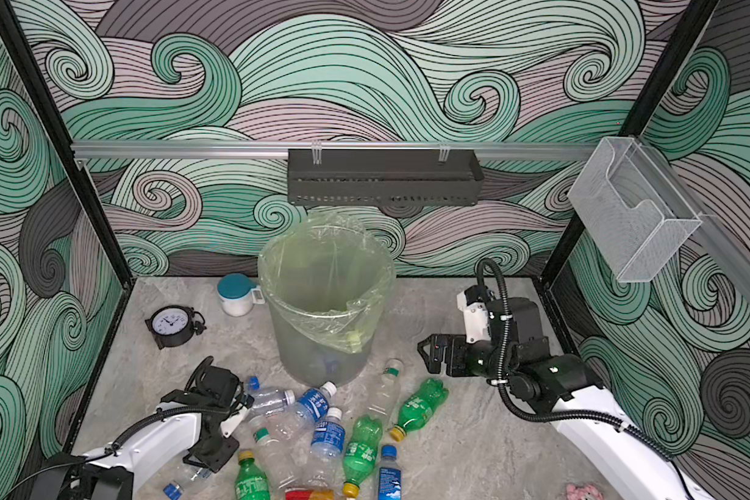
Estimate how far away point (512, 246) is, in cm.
120.9
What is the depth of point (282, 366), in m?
1.046
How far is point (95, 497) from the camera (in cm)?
43.8
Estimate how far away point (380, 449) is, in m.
0.890
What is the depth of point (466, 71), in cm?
86.6
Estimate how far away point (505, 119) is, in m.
0.934
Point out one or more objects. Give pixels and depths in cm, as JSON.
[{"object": "clear bottle green cap", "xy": [381, 400], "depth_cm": 100.4}, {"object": "green bottle yellow cap", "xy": [360, 452], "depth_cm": 85.1}, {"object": "green Sprite bottle yellow cap", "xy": [252, 488], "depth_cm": 80.8}, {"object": "teal lid white jar", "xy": [238, 293], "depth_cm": 110.1}, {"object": "mesh bin with green bag", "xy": [319, 272], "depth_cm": 100.7}, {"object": "clear bottle green band", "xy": [279, 466], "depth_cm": 89.2}]
